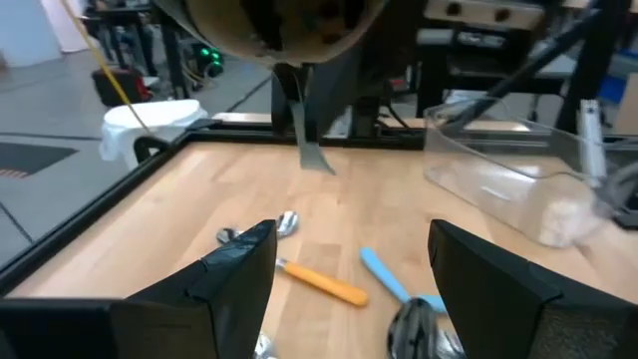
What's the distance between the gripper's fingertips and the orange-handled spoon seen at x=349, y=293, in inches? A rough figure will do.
Close to 10 inches.
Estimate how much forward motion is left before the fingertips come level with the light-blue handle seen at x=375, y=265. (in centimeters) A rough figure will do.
21 centimeters.
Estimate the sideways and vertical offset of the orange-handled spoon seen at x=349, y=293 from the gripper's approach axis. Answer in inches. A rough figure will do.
It's 1 inch right and 6 inches down in the gripper's frame.
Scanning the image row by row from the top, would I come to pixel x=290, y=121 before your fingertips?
Yes.
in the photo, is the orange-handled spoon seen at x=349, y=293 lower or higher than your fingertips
The orange-handled spoon seen at x=349, y=293 is lower in the photo.
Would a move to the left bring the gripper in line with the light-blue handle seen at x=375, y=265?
no
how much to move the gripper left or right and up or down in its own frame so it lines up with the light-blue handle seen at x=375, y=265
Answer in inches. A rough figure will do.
The alignment correction needed for the light-blue handle seen at x=375, y=265 in gripper coordinates is 2 inches right and 6 inches down.
